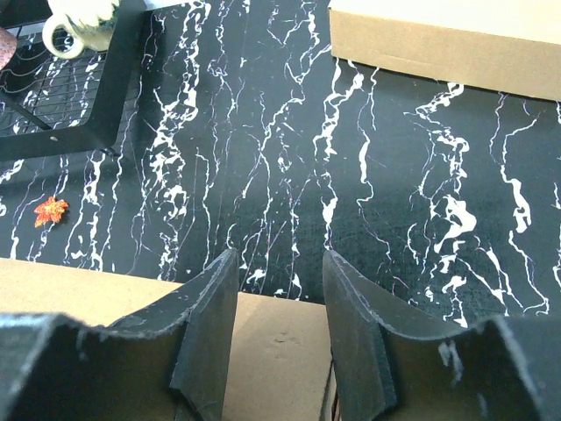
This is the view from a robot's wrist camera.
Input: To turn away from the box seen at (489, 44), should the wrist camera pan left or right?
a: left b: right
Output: a: left
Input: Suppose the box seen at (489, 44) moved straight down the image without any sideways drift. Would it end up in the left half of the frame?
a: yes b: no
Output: b: no
